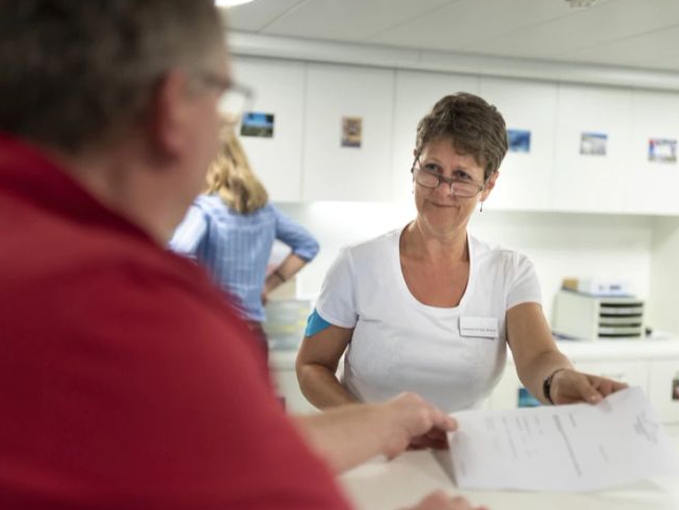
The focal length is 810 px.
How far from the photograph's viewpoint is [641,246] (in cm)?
491

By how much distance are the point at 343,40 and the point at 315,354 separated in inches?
80.5

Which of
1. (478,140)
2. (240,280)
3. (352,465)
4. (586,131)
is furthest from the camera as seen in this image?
(586,131)

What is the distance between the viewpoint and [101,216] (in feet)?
2.10

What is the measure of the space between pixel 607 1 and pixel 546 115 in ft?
5.22

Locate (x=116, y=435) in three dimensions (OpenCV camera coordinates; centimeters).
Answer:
(-16, 13, 58)

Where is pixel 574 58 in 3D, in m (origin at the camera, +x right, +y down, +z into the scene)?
(1.11, -0.93, 3.81)

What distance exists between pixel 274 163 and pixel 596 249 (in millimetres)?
2116

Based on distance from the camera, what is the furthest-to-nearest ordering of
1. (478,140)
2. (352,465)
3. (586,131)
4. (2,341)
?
(586,131) > (478,140) > (352,465) > (2,341)

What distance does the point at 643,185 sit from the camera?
4.44 metres

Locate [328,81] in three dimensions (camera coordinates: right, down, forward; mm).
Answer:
(-50, -827, 3874)

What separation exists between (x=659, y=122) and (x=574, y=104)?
1.83 ft

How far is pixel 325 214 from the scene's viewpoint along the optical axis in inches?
170

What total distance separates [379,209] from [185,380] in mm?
3852

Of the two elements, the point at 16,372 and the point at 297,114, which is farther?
the point at 297,114

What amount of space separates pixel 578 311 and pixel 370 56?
189 centimetres

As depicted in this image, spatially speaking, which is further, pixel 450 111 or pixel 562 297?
pixel 562 297

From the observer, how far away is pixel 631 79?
13.4ft

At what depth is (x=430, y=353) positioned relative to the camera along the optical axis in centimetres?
189

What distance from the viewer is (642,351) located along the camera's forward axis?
4213 millimetres

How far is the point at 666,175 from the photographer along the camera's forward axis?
4.47 m

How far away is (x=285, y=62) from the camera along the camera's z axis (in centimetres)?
381

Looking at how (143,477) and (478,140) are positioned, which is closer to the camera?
(143,477)
